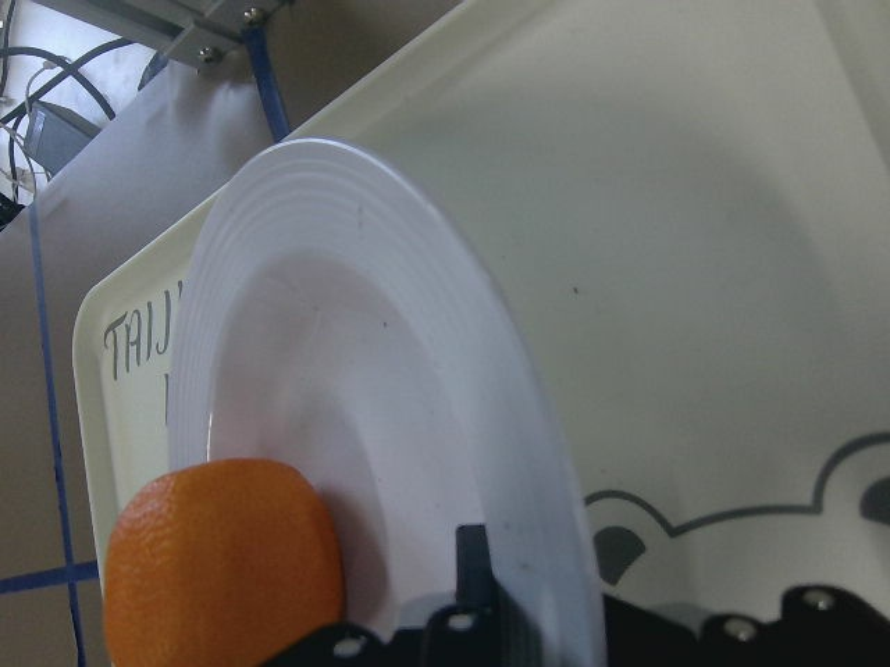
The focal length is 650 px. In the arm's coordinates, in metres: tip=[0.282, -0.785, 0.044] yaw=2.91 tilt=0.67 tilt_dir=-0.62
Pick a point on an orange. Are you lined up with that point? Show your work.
Orange: at (224, 570)
Going straight down, the gripper lands at: (565, 540)
Error right in the image ≈ -0.079 m
Error up in the image ≈ -0.006 m
Image right, in the arm's axes = (cos(yaw), sin(yaw)) = (cos(2.91), sin(2.91)) = (-0.973, 0.230)
Image up, in the arm's axes = (-sin(yaw), cos(yaw)) = (-0.230, -0.973)
Move = error right × image right + error up × image up = -0.079 × (-0.973, 0.230) + (-0.006) × (-0.230, -0.973) = (0.078, -0.012) m
Goal = tip + move = (0.282, -0.785) + (0.078, -0.012) = (0.360, -0.797) m
Distance to move = √(0.078² + (-0.012)²) = 0.079 m
Lined up (within 0.02 m)? 0.079 ≥ 0.02, so no
